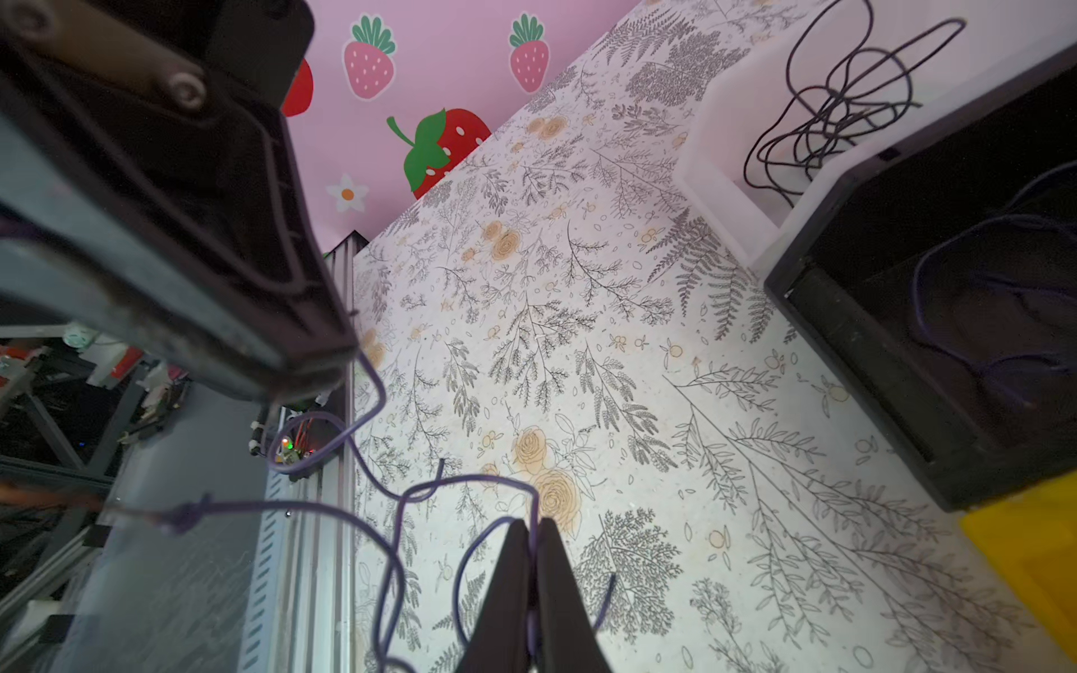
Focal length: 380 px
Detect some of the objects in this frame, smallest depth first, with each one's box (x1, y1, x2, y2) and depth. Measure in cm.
- white plastic bin: [674, 0, 1077, 278]; 25.5 cm
- black cord: [743, 0, 966, 207]; 26.5 cm

